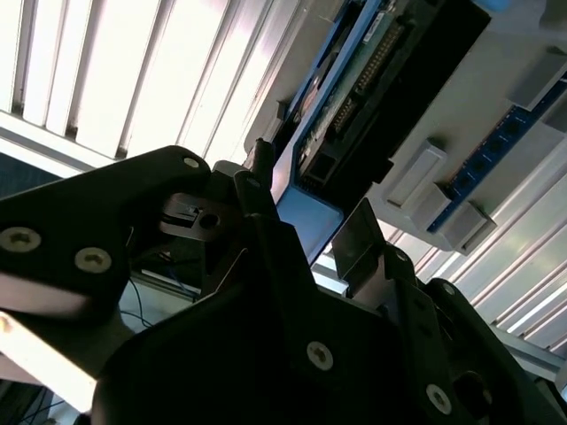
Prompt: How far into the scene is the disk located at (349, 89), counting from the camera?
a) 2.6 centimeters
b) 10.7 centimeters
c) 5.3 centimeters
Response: b) 10.7 centimeters

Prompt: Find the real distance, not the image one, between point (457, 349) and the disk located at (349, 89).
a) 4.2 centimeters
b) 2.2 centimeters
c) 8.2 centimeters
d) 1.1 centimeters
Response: c) 8.2 centimeters

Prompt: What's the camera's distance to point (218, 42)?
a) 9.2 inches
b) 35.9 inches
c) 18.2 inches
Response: a) 9.2 inches

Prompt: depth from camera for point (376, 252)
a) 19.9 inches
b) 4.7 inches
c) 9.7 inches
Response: b) 4.7 inches

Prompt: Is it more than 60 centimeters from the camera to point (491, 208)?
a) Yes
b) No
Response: b) No

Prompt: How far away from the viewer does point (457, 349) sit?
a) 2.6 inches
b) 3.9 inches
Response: b) 3.9 inches

